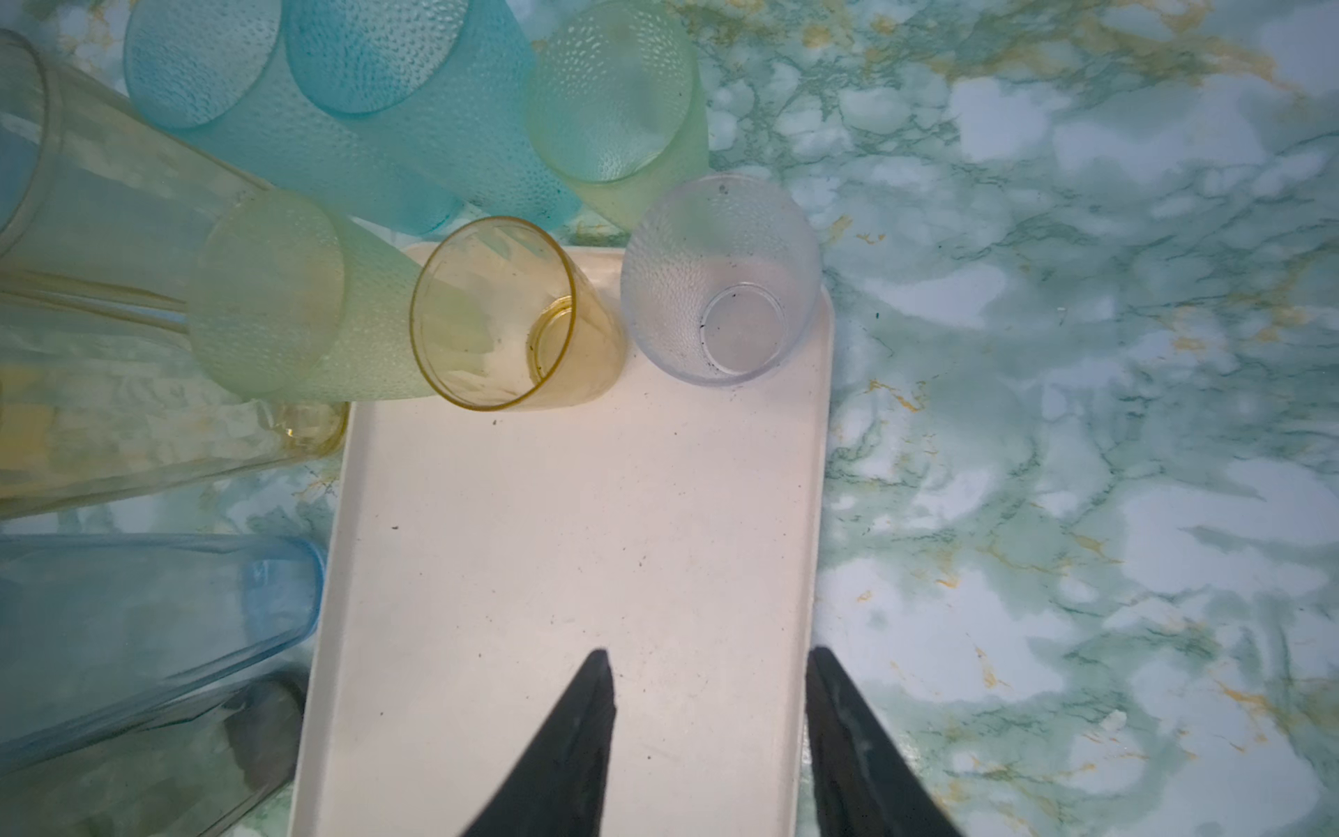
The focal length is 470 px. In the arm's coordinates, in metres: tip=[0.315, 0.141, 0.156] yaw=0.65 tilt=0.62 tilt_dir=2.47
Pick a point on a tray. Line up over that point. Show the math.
Tray: at (616, 524)
Spot straight below the gripper: (748, 553)
Gap right in the picture ≈ -0.070 m
Gap up in the picture ≈ 0.012 m
Picture right, in the arm's axes = (cos(yaw), sin(yaw)) = (cos(0.65), sin(0.65)) = (0.796, 0.605)
Picture up, in the arm's axes = (-sin(yaw), cos(yaw)) = (-0.605, 0.796)
Move = gap right × picture right + gap up × picture up = -0.070 × (0.796, 0.605) + 0.012 × (-0.605, 0.796) = (-0.063, -0.033) m
New position = tip + move = (0.315, 0.141) + (-0.063, -0.033) = (0.252, 0.108) m
Distance to move = √((-0.063)² + (-0.033)²) = 0.071 m
Already lined up (within 0.02 m)? 0.071 ≥ 0.02, so no
